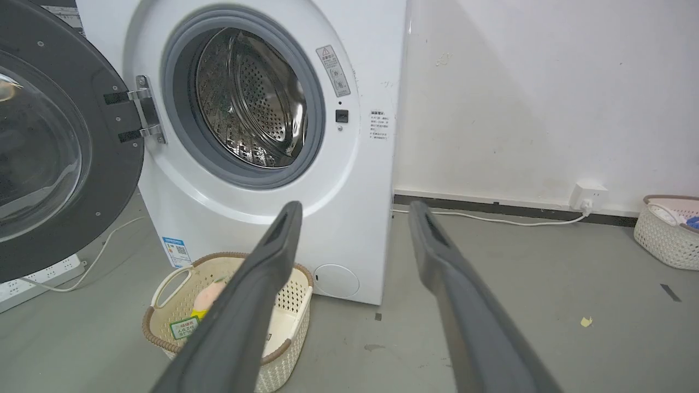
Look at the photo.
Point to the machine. (349, 180)
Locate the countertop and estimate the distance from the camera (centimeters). Not visible.
